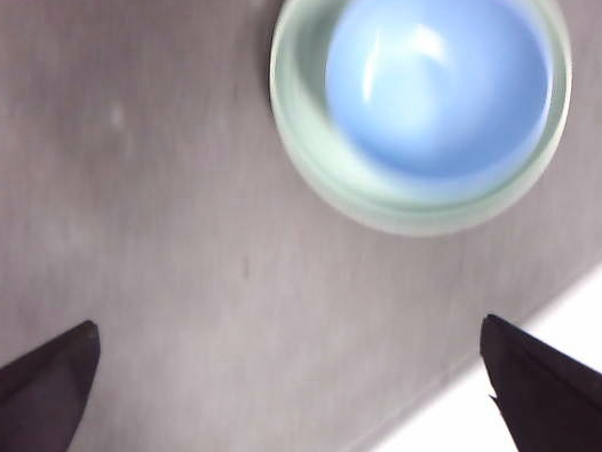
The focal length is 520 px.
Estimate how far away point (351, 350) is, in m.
0.37
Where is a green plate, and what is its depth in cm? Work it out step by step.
Location: (346, 181)
Edge pixels: (270, 84), (570, 84)
Size in pixels = 570 - 270 = 300 px
Real size ~ 20.3 cm
Depth = focal length * real size / size in pixels = 520 * 20.3 / 300 = 35.2 cm
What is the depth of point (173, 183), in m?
0.35
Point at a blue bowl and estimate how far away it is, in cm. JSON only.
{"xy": [440, 72], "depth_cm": 36.3}
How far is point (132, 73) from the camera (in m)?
0.35
